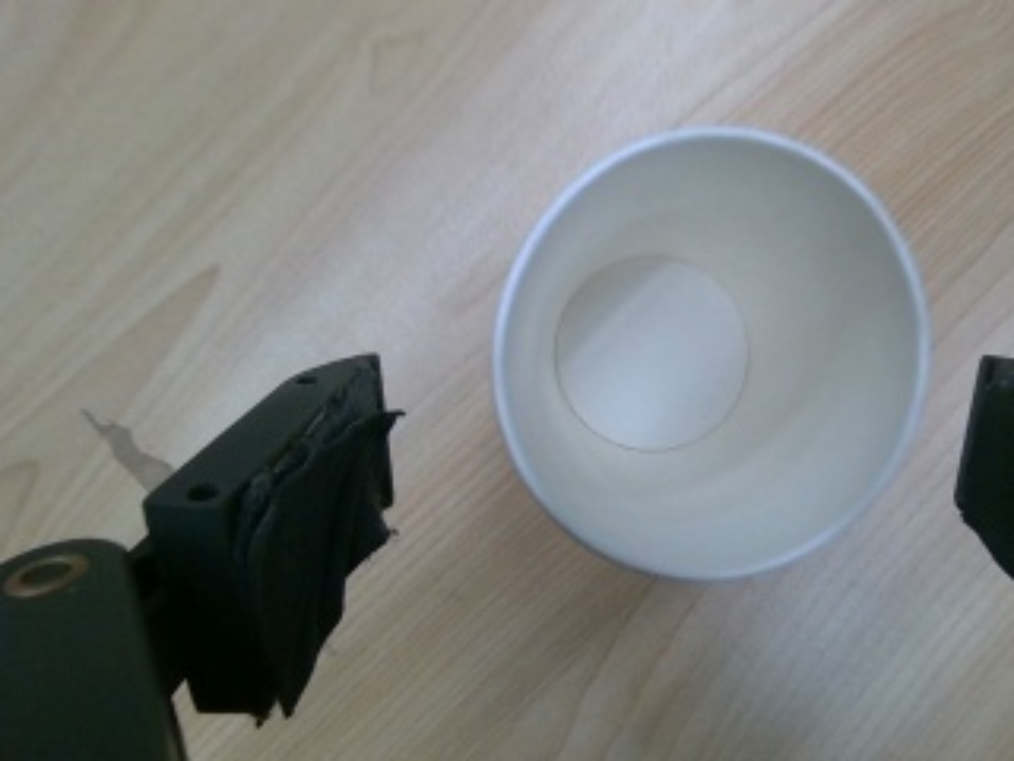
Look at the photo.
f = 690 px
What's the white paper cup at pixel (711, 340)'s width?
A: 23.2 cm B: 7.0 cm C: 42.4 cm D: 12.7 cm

B

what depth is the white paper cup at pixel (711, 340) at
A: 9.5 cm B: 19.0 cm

B

